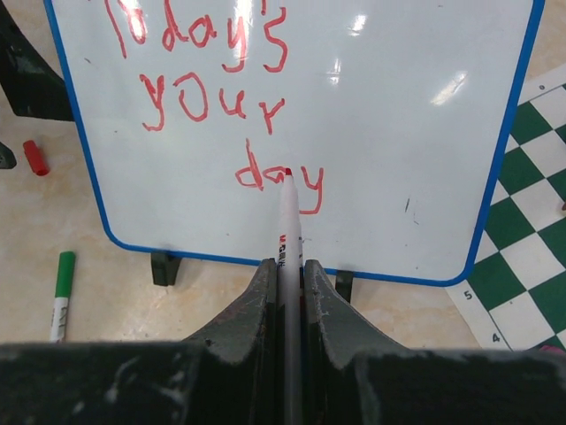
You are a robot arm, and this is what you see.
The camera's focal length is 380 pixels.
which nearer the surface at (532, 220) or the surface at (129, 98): the surface at (129, 98)
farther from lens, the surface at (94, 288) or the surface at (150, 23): the surface at (94, 288)
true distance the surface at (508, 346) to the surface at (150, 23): 34.0 centimetres
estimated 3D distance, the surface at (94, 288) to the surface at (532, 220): 38.9 centimetres
